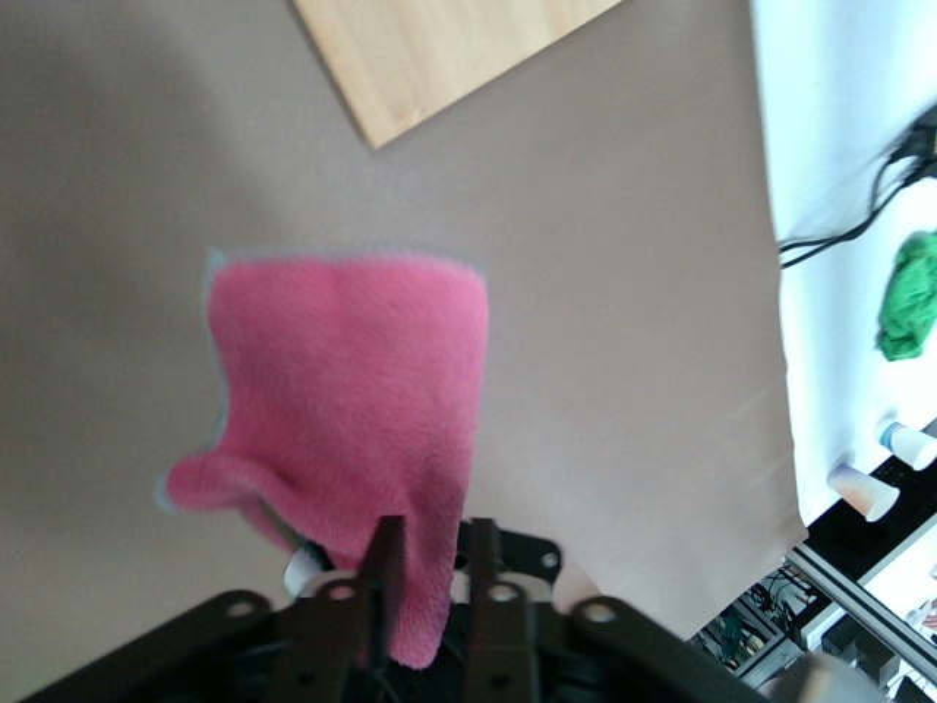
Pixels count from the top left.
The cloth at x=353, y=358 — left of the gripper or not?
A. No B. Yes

B

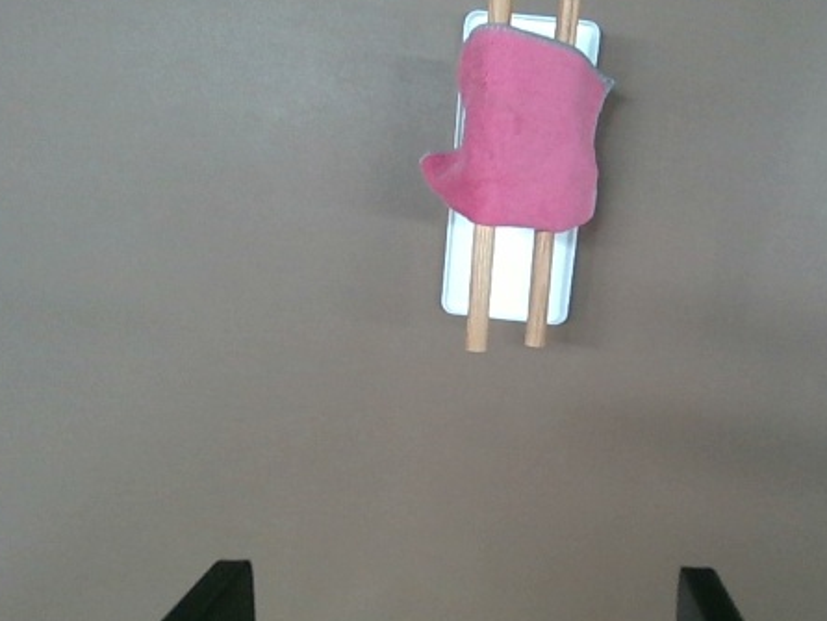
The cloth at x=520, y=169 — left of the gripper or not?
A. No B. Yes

A

